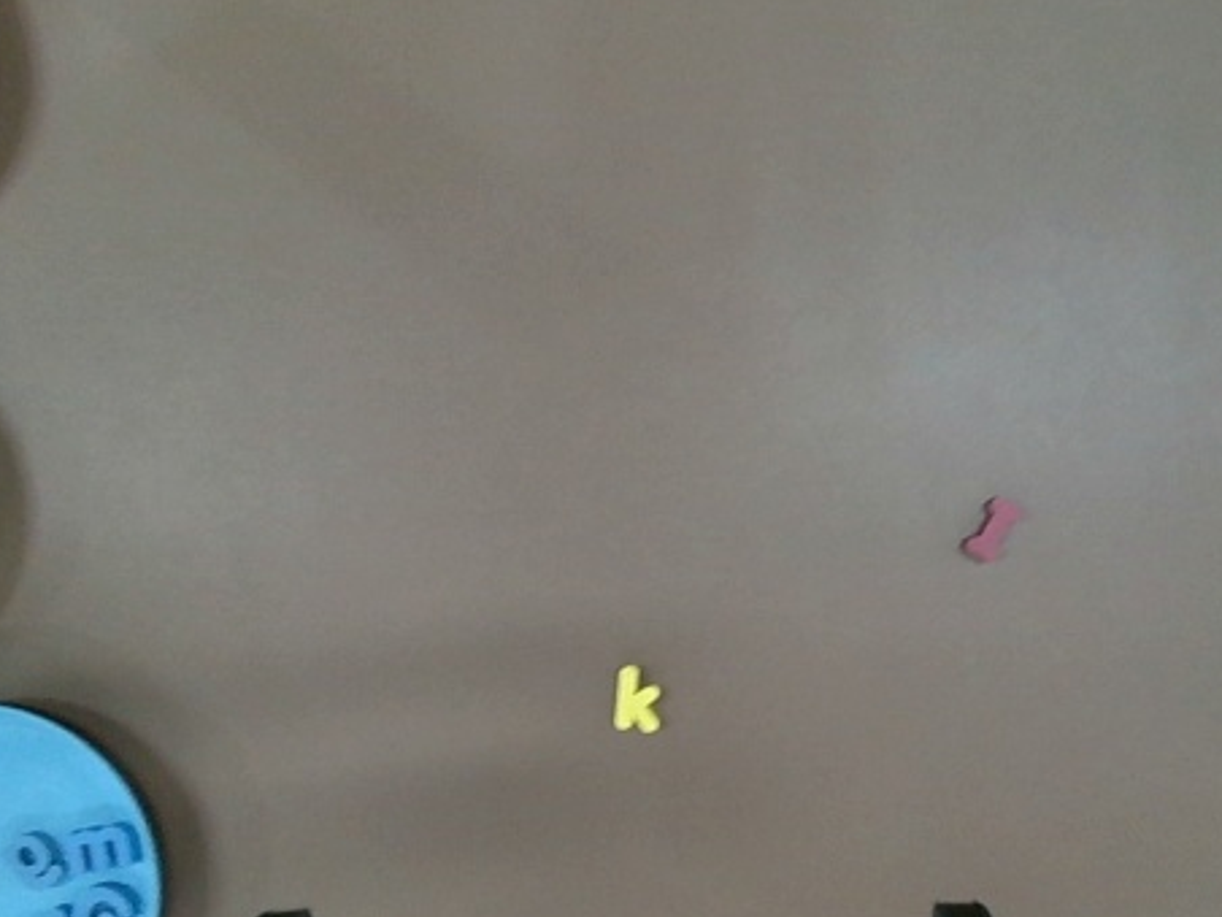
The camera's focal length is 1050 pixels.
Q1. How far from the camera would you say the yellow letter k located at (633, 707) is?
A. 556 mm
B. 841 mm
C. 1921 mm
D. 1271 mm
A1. A

